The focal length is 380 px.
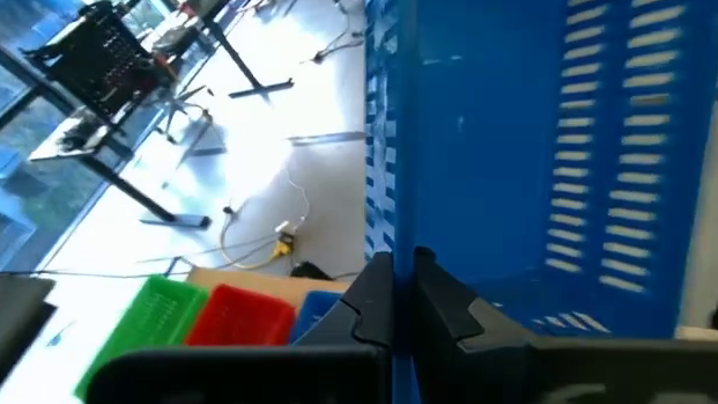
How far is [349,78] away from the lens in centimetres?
279.5

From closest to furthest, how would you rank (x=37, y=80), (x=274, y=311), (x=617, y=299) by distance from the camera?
(x=617, y=299) < (x=274, y=311) < (x=37, y=80)

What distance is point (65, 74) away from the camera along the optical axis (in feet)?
5.915

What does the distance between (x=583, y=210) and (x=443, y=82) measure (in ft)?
0.318

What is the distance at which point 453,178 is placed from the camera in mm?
187

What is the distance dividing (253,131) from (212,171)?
17.52 inches

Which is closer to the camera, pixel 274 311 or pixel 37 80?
pixel 274 311

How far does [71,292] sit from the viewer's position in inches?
101.74

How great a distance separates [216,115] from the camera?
3438 mm

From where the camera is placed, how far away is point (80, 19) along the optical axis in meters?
1.858

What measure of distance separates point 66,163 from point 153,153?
662mm

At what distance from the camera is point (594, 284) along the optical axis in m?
0.183

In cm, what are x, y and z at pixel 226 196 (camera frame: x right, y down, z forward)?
(-90.6, -3.9, 257.2)

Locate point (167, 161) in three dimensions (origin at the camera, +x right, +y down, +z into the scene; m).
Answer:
(-1.695, -0.356, 3.330)

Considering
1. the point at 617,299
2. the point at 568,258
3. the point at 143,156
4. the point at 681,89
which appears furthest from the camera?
the point at 143,156

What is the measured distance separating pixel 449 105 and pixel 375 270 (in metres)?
0.116

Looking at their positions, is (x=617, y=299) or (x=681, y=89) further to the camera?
(x=617, y=299)

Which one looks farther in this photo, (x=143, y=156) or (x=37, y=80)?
(x=143, y=156)

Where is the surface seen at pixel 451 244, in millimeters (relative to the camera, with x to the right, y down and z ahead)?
(47, 22, 192)

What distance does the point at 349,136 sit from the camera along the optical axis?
2356mm

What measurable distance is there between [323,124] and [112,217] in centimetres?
198.3

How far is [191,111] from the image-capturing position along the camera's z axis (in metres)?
3.667

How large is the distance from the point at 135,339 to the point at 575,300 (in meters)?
0.517
